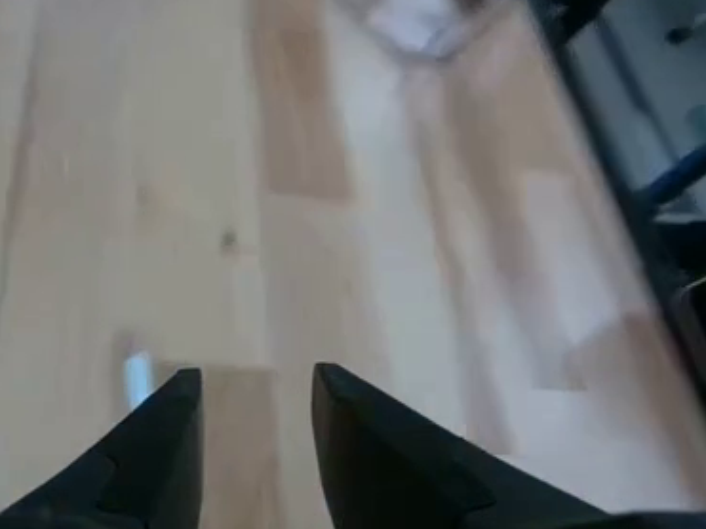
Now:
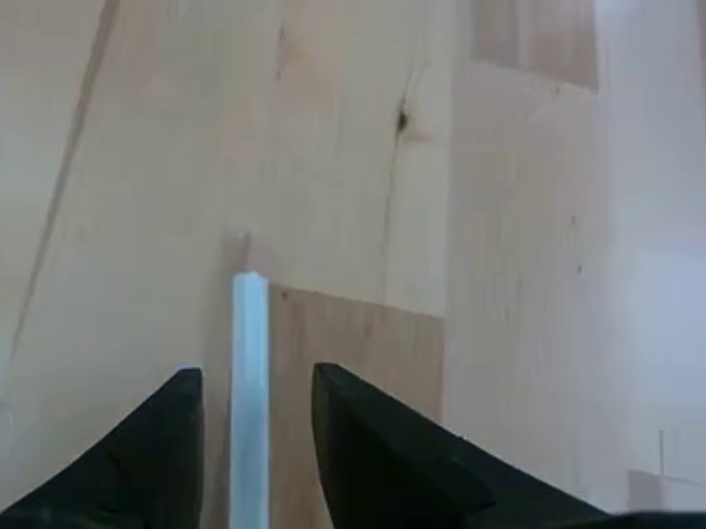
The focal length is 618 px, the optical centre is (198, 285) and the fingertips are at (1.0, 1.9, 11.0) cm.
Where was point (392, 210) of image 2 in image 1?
[229, 301]
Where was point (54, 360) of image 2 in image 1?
[4, 437]
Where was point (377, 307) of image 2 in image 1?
[228, 369]
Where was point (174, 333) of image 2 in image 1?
[87, 407]
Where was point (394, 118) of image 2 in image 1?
[221, 238]
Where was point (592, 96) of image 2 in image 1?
[352, 212]
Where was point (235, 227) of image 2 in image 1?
[124, 324]
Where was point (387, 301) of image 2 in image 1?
[234, 364]
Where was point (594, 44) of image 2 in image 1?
[352, 176]
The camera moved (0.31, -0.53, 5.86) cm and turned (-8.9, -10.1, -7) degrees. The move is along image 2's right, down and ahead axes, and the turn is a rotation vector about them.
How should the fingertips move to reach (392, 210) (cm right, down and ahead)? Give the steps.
Match in image 1: (229, 301)
Lens distortion: small
With the camera's turn undone = (229, 301) rotated by (8.9, 10.1, 7) degrees = (345, 214)
Shift in x = 345 − 392 = -47 px
Pixels from centre = 345 − 198 = 147 px
Depth = (focal length × move right − pixels from centre × move ahead) ÷ shift = (618 × 0.31 − 147 × 5.86) ÷ (-47) = (191.58 − 861.42) ÷ (-47) = -669.84 ÷ (-47) = 14.3 cm
Right of the camera = (x − centre x) × depth ÷ focal length = (392 − 198) × 14.3 ÷ 618 = 4.5 cm
Down from the camera = (y − centre y) × depth ÷ focal length = (210 − 285) × 14.3 ÷ 618 = -1.7 cm
Offset = (right, down, depth) − fingertips = (4.5, -1.7, 14.3) − (1.0, 1.9, 11.0) = (3.5, -3.6, 3.3) cm
Would closing now pinch that exact spot? no
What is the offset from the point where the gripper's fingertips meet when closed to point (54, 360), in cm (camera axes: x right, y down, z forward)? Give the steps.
Match in image 1: (4, 437)
Lens distortion: small
With the camera's turn undone = (4, 437) rotated by (8.9, 10.1, 7) degrees = (111, 318)
Shift in x = 111 − 54 = 57 px
Pixels from centre = 111 − 198 = -87 px
Depth = (focal length × move right − pixels from centre × move ahead) ÷ shift = (618 × 0.31 − (-87) × 5.86) ÷ 57 = (191.58 − (-509.82)) ÷ 57 = 701.4 ÷ 57 = 12.3 cm
Right of the camera = (x − centre x) × depth ÷ focal length = (54 − 198) × 12.3 ÷ 618 = -2.9 cm
Down from the camera = (y − centre y) × depth ÷ focal length = (360 − 285) × 12.3 ÷ 618 = 1.5 cm
Offset = (right, down, depth) − fingertips = (-2.9, 1.5, 12.3) − (1.0, 1.9, 11.0) = (-3.9, -0.4, 1.3) cm
Would closing now pinch that exact spot? maybe
